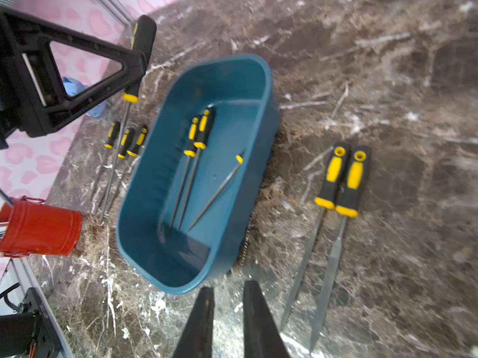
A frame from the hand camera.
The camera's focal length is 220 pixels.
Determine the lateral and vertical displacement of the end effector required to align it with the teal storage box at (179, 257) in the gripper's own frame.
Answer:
Move 0.060 m to the left and 0.125 m down.
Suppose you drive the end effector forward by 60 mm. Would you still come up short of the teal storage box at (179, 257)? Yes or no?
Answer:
Yes.
